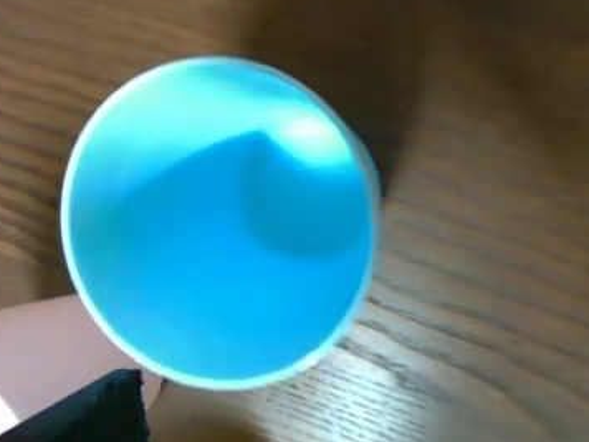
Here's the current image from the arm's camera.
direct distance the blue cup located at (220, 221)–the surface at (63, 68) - 9.5 cm.
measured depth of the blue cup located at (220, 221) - 19.7 cm.
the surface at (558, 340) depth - 18.9 cm.
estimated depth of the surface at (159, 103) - 14.6 cm.
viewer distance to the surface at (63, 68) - 22.8 cm.
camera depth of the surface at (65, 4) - 22.3 cm.
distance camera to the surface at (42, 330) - 18.2 cm.
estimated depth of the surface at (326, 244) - 20.7 cm.
